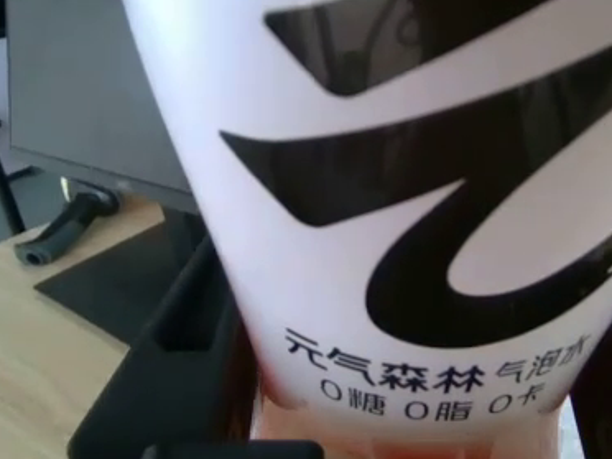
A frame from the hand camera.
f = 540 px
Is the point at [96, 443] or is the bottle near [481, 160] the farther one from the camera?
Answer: point at [96, 443]
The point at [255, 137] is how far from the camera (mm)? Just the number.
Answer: 52
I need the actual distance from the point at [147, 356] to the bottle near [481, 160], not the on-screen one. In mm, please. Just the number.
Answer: 57
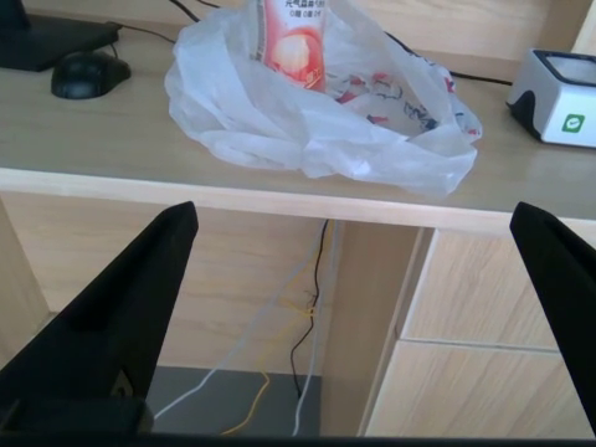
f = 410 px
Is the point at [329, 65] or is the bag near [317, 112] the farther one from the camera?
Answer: point at [329, 65]
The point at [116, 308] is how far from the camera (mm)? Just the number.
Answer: 85
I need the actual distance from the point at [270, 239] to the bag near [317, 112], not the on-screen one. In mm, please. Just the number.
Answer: 697
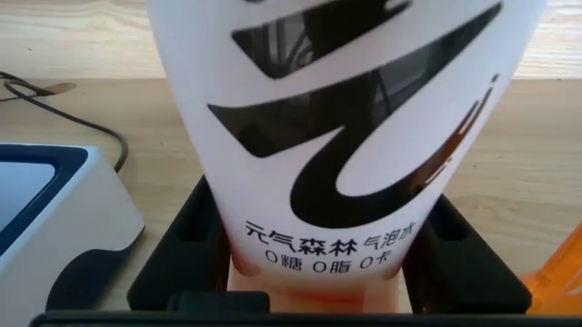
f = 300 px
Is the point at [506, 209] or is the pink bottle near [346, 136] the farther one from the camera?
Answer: point at [506, 209]
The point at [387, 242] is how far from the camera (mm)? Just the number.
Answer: 72
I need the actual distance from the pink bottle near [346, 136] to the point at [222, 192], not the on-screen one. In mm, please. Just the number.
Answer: 33
